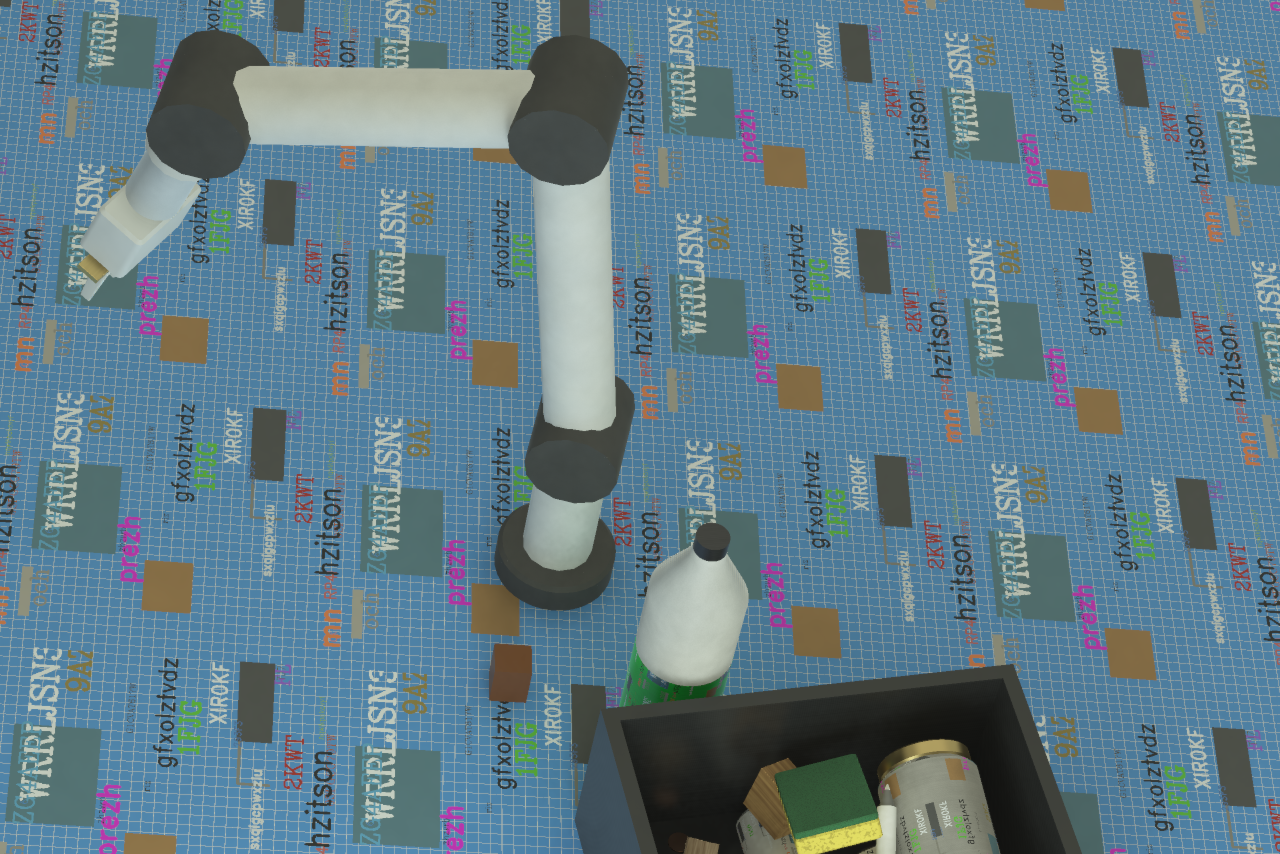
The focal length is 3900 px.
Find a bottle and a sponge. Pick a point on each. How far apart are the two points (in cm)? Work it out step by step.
Bottle: pixel (688, 624), depth ≈ 335.3 cm
Sponge: pixel (828, 805), depth ≈ 333.1 cm
Offset in the image plane ≈ 19.4 cm
Depth offset = 335.3 - 333.1 = 2.2 cm
Total distance = sqrt(offset in the image plane^2 + depth offset^2) = sqrt(19.4^2 + 2.2^2) = 19.5 cm
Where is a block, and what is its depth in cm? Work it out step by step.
Location: (510, 673)
Edge pixels: (508, 701), (512, 644)
Span in the image = sqrt((512 - 508)^2 + (701 - 644)^2) = 57 px
True span ≈ 5.4 cm
Depth = focal length * true span / span in the image = 3900 * 5.4 / 57 = 369.5 cm
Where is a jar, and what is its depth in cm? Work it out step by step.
Location: (937, 799)
Edge pixels: (897, 814), (983, 791)
Span in the image = sqrt((983 - 897)^2 + (814 - 791)^2) = 89 px
True span ≈ 7.8 cm
Depth = focal length * true span / span in the image = 3900 * 7.8 / 89 = 341.8 cm
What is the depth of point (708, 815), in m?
3.51
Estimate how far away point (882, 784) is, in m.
3.40
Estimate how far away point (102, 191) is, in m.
3.90
